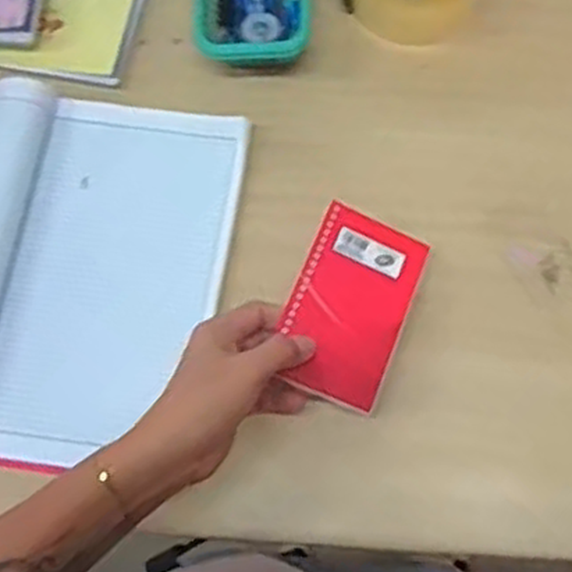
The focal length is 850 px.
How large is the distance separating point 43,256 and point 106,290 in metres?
0.056

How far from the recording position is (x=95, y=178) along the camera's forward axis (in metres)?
0.673

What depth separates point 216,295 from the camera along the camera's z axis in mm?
640

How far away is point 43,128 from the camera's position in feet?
2.227

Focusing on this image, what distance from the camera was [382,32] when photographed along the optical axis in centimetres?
67.5

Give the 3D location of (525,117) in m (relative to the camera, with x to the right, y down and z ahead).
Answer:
(0.189, -0.133, 0.646)

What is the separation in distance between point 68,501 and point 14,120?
1.044 ft

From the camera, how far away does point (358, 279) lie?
0.599m

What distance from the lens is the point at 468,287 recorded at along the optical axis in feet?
2.052

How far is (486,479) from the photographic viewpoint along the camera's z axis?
0.597 m

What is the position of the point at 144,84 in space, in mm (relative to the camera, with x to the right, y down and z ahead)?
(-113, -164, 694)

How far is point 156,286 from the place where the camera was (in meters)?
0.646

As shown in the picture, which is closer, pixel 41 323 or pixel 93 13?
pixel 41 323

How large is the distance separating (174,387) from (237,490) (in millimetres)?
122

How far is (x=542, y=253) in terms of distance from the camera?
24.56 inches

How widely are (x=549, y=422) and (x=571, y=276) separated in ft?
0.359

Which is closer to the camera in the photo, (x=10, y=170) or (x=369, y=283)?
(x=369, y=283)

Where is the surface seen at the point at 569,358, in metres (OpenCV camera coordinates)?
(0.207, 0.053, 0.601)

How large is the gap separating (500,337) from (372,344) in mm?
100

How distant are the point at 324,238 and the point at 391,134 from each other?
12.6 cm
